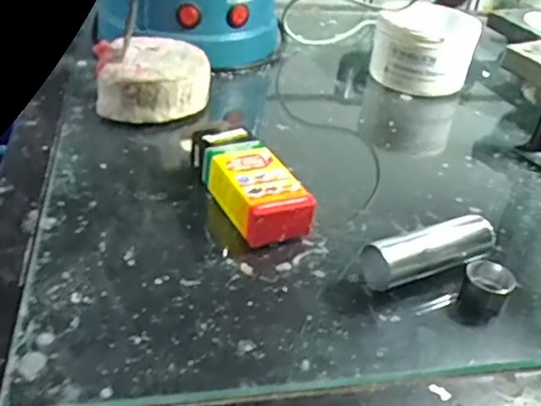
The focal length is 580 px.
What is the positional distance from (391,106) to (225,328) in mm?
312

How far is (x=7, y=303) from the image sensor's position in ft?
0.914

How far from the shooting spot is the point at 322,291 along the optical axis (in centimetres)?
30.6

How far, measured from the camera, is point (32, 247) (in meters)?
0.313

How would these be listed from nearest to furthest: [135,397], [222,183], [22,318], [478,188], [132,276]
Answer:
1. [135,397]
2. [22,318]
3. [132,276]
4. [222,183]
5. [478,188]

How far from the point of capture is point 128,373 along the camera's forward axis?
25.0 cm

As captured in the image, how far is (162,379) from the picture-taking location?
248 mm

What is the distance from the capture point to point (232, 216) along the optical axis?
0.343 metres

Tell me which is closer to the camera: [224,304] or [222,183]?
[224,304]

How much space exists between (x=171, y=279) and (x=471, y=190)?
21.7 cm

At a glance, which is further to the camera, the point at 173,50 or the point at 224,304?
the point at 173,50

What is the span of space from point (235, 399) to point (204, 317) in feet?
0.161

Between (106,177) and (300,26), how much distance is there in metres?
0.429

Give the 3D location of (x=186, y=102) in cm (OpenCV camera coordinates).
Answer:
(-6.4, -7.7, 44.0)

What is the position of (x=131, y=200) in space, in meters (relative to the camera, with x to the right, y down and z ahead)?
(-0.086, -0.001, 0.355)

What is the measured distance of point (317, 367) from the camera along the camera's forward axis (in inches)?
10.34

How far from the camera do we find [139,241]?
1.062ft

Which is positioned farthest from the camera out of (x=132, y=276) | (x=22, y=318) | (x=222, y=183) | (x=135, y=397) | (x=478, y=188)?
(x=478, y=188)

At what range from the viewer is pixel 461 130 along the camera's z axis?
0.546 m

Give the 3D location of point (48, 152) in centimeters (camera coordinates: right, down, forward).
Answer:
(-15.4, -3.5, 39.8)

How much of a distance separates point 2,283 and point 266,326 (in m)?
0.135

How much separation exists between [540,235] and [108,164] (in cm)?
28.3

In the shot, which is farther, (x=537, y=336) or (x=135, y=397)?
(x=537, y=336)
